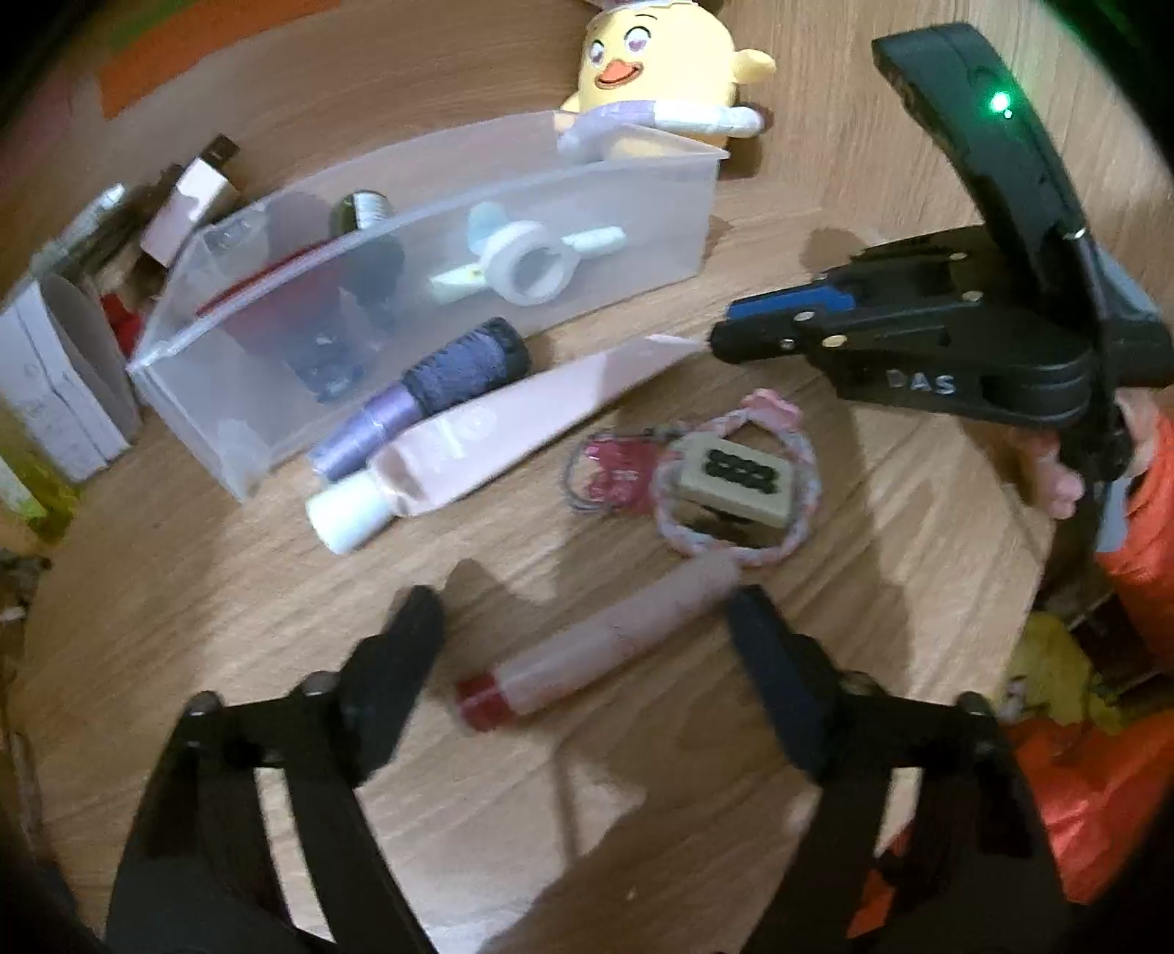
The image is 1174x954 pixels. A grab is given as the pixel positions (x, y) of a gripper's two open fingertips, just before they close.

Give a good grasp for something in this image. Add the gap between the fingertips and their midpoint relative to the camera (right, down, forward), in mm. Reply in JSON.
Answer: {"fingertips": [[573, 583], [683, 685]], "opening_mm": 42, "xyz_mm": [11, 43, 116]}

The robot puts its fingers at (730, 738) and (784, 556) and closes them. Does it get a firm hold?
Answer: No

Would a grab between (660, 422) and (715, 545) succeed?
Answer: No

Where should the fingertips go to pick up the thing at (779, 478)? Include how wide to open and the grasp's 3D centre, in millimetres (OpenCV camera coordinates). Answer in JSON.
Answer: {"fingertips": [[608, 465], [832, 531]], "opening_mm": 77, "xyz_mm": [43, 8, 138]}

